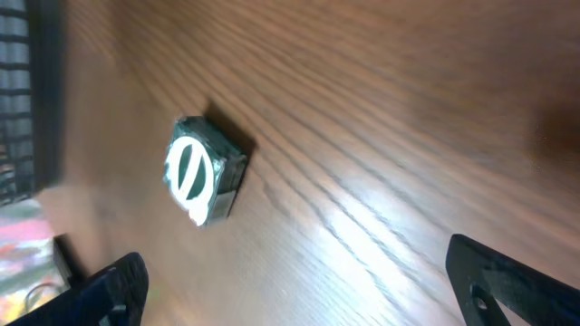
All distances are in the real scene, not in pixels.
For the log: distance between the point at (331, 183) and the point at (116, 175)?

Straight line: 30.9 cm.

For the log: distance between the point at (301, 254) and the point at (246, 277)?

Straight line: 6.5 cm.

For the log: distance between the point at (521, 212) and the point at (93, 173)?

Straight line: 47.7 cm.

Need depth of the point at (116, 175) from the camera.

I'd say 36.7 cm.

Estimate how far from the lens the point at (301, 254) is.

It's roughly 19.4 cm from the lens.

Looking at this photo, what's the depth of the point at (265, 272)?

The camera is 21.9 cm from the point at (265, 272).

The point at (93, 173): how much farther than the point at (521, 212)?

I'd say 30.0 cm.

Could you figure out which of the point at (331, 183) and the point at (246, 277) is farther away?

The point at (246, 277), by depth.

